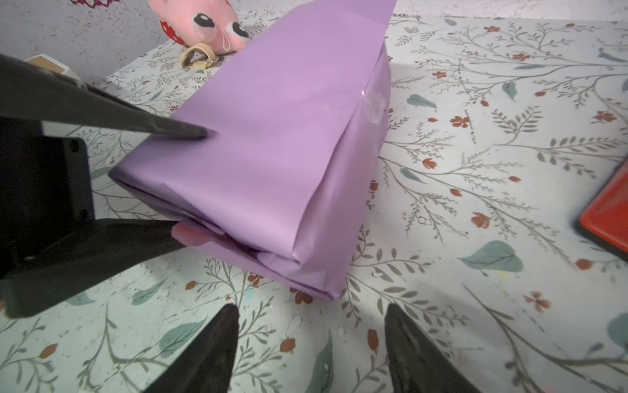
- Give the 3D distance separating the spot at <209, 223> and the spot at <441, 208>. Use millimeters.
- roughly 156 millimeters
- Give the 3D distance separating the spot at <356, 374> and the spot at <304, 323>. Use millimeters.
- roughly 37 millimeters
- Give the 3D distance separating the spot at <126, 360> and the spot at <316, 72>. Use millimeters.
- roughly 211 millimeters
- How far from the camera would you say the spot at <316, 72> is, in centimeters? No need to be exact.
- Roughly 14 centimeters.
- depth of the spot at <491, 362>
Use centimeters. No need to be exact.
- I'd estimate 11 centimeters.
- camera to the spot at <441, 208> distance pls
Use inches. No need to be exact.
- It's roughly 6 inches from the lens.
